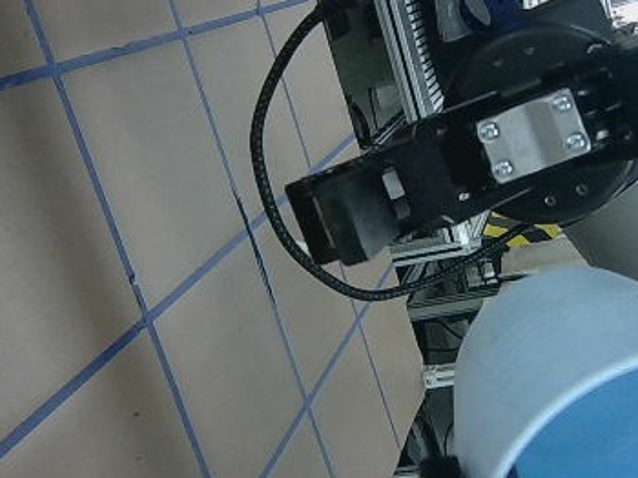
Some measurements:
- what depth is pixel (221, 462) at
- approx. 89.1cm
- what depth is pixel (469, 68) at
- approx. 31.6cm
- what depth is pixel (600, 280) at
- approx. 19.4cm
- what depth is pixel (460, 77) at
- approx. 31.8cm
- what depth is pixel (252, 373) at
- approx. 98.2cm
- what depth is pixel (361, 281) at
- approx. 123.2cm
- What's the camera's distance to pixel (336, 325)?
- approx. 123.4cm
